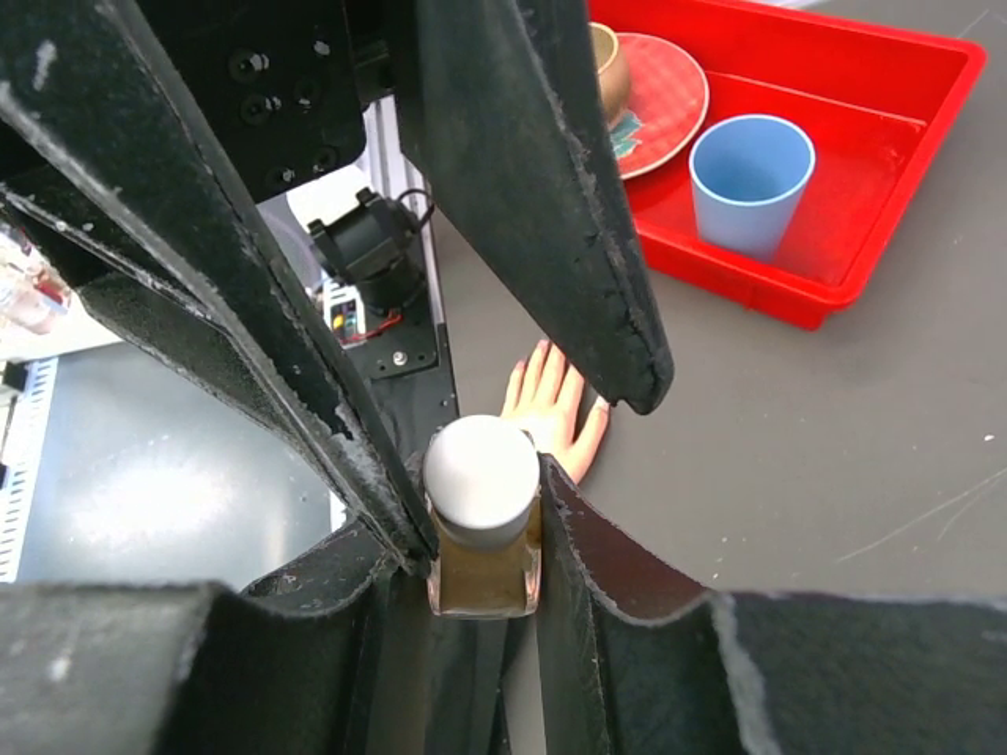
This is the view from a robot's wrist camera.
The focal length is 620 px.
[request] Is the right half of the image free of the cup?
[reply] No.
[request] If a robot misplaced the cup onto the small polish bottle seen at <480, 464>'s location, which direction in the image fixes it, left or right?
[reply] Right.
